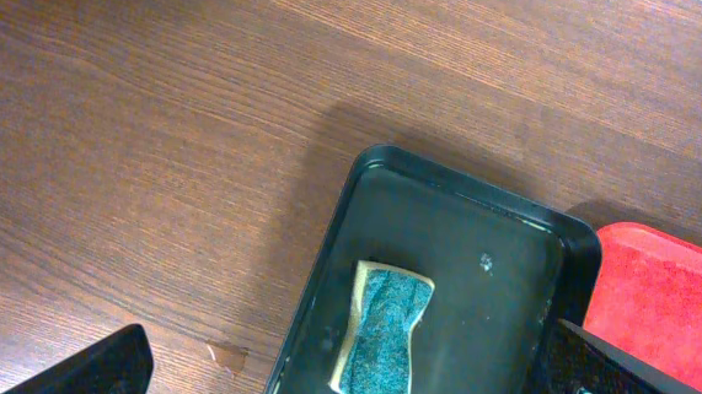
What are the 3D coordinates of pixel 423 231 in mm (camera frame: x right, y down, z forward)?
(57, 27, 313)

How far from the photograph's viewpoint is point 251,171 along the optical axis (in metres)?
0.315

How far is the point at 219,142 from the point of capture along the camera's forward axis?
316mm

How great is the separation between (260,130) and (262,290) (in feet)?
0.411

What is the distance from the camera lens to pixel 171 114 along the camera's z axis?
0.317 metres

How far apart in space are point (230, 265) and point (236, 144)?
0.095 meters

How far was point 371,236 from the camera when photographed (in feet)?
1.016

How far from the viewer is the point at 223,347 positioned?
29.5 centimetres

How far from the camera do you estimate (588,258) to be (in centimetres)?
28.9

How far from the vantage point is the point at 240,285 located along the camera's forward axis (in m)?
0.302

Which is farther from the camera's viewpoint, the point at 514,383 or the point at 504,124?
the point at 504,124

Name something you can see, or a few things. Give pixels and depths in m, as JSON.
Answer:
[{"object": "black tray", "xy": [485, 227], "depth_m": 0.316}]

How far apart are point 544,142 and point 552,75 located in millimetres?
62

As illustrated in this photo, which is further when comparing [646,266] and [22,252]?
[646,266]

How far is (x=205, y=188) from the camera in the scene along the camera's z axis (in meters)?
0.310

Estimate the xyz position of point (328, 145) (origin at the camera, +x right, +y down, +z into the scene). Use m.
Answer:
(-0.018, -0.041, 0.322)

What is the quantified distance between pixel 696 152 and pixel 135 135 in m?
0.470
